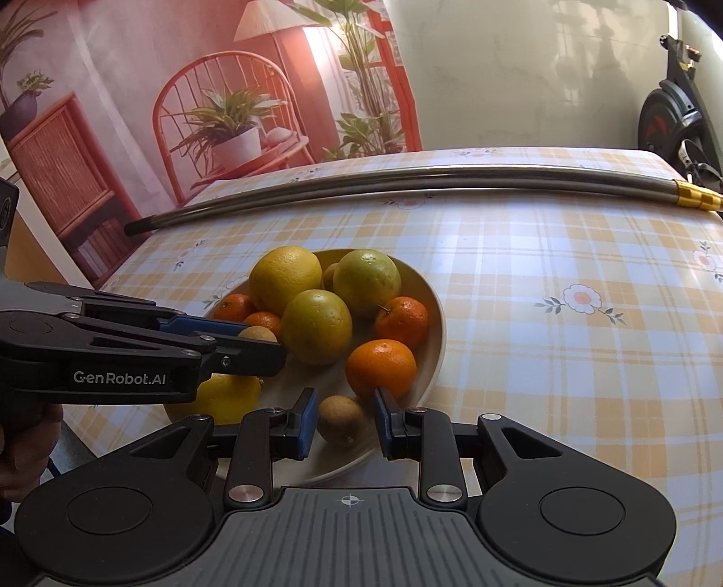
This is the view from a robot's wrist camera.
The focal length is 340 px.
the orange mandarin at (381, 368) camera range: 6.9 inches
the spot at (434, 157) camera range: 17.4 inches
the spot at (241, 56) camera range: 25.8 inches
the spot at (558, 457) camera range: 2.4 inches
